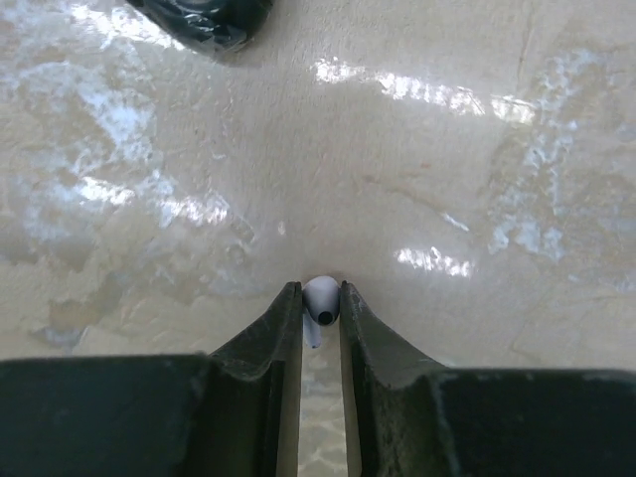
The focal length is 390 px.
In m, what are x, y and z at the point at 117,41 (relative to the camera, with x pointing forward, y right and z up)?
(0.134, -0.072, 0.070)

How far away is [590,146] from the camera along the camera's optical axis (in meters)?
0.14

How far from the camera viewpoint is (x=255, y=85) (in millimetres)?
136

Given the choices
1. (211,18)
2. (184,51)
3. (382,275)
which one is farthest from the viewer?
(382,275)

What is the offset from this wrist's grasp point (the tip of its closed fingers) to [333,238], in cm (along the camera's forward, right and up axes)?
(0.3, 0.4, 2.0)

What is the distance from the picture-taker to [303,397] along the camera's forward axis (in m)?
0.18

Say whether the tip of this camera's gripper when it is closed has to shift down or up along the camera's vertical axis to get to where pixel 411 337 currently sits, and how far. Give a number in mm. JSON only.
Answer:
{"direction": "down", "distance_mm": 21}

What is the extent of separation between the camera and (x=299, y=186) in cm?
14.7

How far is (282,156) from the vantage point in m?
0.14

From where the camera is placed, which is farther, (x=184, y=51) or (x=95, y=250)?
(x=95, y=250)

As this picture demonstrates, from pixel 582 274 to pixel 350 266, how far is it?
0.09m

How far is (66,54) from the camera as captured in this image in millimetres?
136

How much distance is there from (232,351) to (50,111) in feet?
0.41

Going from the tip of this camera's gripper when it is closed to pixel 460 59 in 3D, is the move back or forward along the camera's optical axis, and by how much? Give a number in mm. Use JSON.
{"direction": "back", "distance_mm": 19}

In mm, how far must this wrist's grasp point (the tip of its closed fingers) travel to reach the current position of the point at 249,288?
32

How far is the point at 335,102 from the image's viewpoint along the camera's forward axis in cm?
13.7

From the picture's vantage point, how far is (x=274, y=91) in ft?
0.45

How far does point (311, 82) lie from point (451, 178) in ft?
0.20

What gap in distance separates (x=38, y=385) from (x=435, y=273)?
140 millimetres

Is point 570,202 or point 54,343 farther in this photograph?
point 54,343

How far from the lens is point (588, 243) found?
0.487ft

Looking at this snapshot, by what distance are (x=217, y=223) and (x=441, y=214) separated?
0.283 feet

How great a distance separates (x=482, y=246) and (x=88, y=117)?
0.15m

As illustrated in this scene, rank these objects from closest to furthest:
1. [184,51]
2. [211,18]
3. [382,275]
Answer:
[211,18], [184,51], [382,275]

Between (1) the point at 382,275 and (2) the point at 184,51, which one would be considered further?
(1) the point at 382,275

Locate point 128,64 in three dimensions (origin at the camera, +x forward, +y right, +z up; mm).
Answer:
(136, -69, 63)

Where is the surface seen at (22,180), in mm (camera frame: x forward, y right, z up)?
(150, -118, 25)
